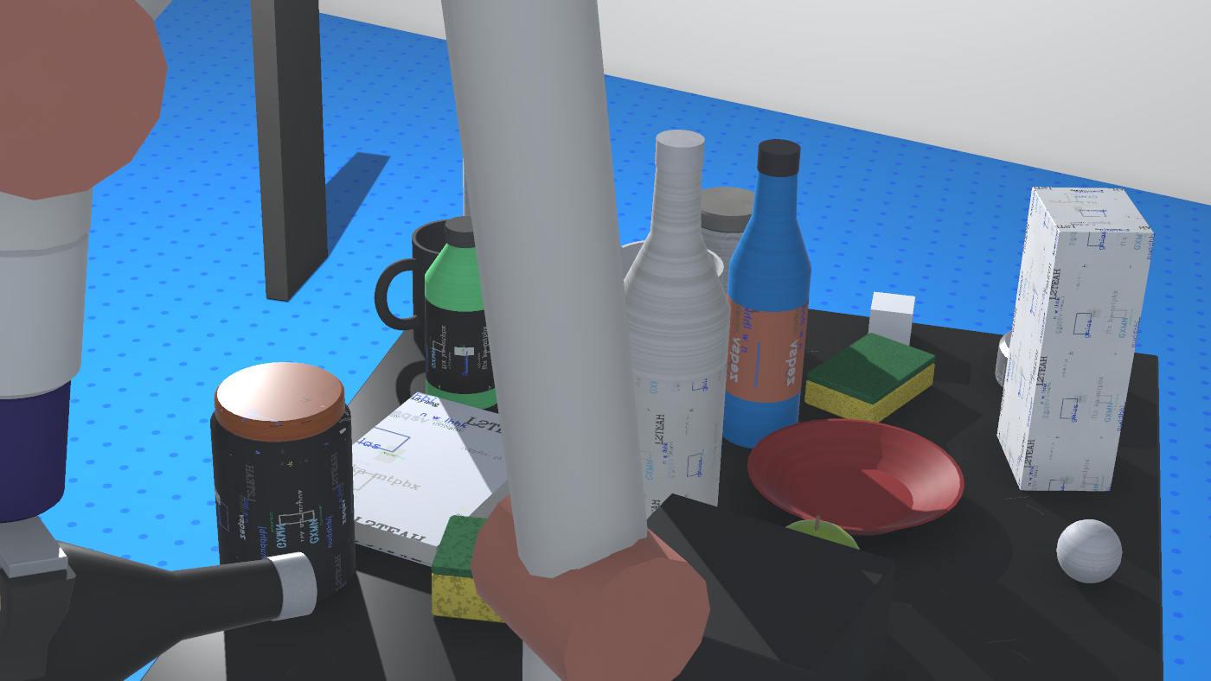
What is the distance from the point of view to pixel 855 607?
3.713ft

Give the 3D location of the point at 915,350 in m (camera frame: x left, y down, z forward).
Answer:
(-0.247, 0.008, 1.563)

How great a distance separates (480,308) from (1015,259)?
7.305 ft

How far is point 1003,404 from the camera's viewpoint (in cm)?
147.9

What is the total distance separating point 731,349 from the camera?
1448mm

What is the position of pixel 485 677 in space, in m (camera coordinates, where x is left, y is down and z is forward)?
(0.074, 0.208, 1.211)

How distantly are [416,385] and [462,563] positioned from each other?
0.32 meters

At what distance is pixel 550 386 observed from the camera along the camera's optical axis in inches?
36.42

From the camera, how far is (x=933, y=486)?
1.41m

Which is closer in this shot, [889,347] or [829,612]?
[829,612]

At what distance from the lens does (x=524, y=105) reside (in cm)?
84.8

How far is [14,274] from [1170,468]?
2.40 meters

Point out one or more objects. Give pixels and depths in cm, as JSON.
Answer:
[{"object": "ball", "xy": [1089, 550], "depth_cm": 130.0}, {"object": "plate", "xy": [855, 474], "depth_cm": 143.4}]

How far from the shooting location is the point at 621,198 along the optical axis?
146.61 inches

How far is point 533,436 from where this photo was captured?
0.94 m

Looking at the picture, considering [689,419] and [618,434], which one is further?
[689,419]

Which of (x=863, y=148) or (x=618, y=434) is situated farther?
(x=863, y=148)

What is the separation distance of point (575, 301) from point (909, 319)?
75.2cm
